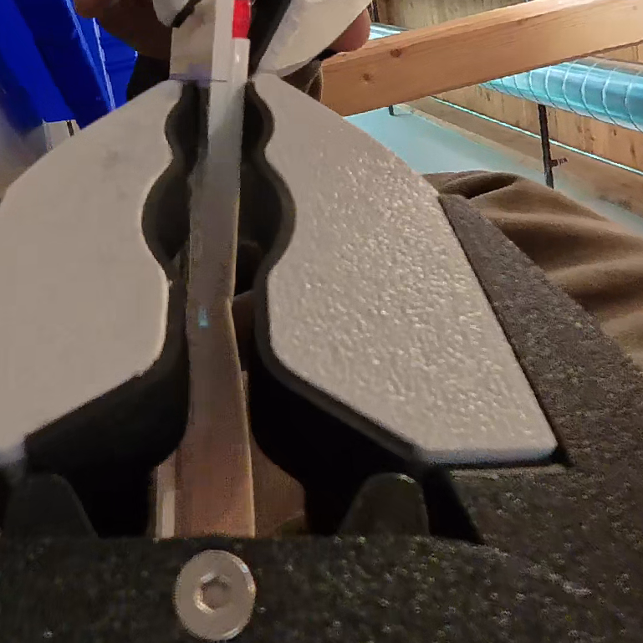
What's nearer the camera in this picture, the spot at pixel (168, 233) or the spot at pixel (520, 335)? spot at pixel (520, 335)
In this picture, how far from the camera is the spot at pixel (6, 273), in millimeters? 79
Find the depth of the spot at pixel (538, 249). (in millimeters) 367
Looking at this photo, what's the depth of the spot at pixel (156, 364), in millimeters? 73
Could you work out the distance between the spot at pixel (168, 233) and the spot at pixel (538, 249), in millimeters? 297
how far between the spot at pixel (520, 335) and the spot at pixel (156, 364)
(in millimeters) 40
